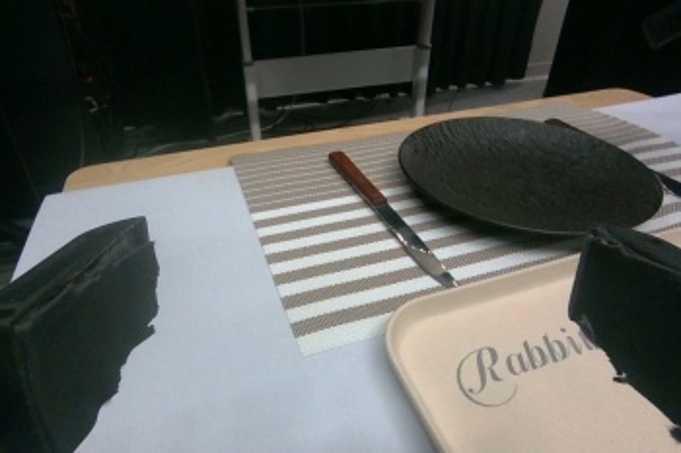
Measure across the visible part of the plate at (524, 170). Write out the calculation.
True span ≈ 20.3 cm
Edge pixels: (402, 168), (660, 182)
Span in pixels = √((660 − 402)² + (182 − 168)²) = 258 px
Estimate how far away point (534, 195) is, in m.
0.349
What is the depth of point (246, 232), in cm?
32.8
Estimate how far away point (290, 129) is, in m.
2.042
